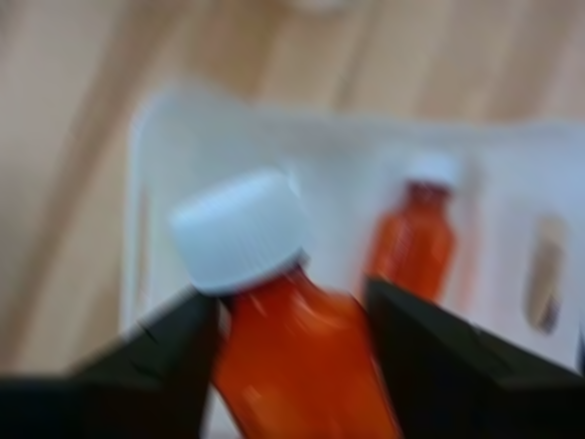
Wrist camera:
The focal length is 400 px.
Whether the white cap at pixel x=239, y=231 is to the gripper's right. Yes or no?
No
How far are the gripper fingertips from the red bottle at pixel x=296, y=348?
Approx. 0.9 in
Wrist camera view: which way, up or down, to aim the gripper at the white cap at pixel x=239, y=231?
Up
